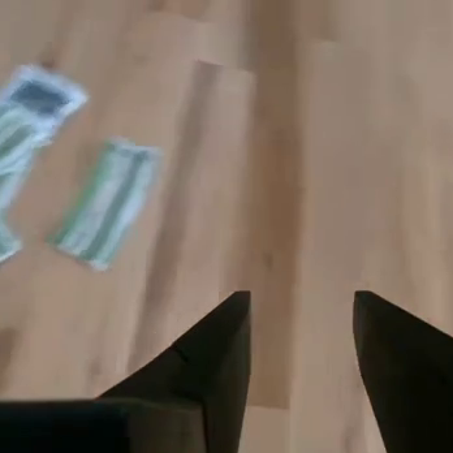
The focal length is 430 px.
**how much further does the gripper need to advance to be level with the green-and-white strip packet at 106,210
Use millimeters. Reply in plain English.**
146 mm more.

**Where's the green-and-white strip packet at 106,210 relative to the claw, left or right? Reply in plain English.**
Pretty sure it's left.

